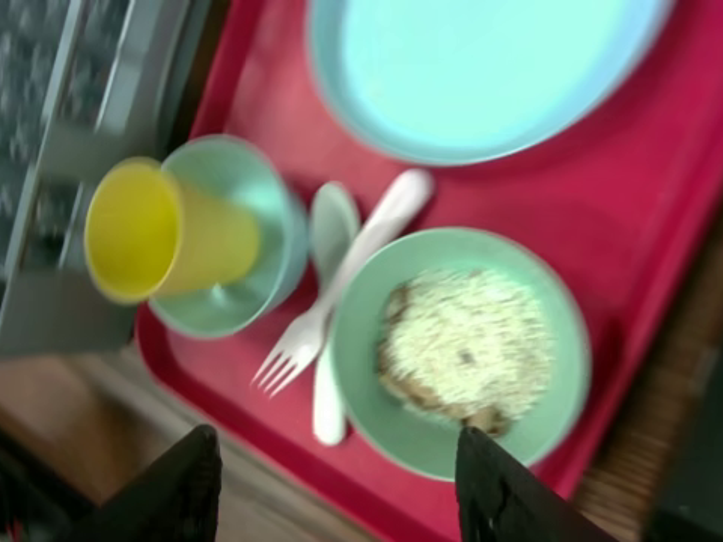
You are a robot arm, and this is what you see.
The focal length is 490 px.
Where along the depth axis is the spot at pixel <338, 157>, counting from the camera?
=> 306 millimetres.
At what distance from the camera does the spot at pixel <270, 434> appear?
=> 320 millimetres.
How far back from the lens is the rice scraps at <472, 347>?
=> 258 millimetres.
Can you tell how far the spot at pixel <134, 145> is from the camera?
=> 319 millimetres.
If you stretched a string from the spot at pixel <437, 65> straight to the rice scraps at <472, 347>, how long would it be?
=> 157 millimetres.
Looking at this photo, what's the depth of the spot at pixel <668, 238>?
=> 233 millimetres.
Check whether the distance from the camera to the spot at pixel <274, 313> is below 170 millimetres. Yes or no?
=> No.
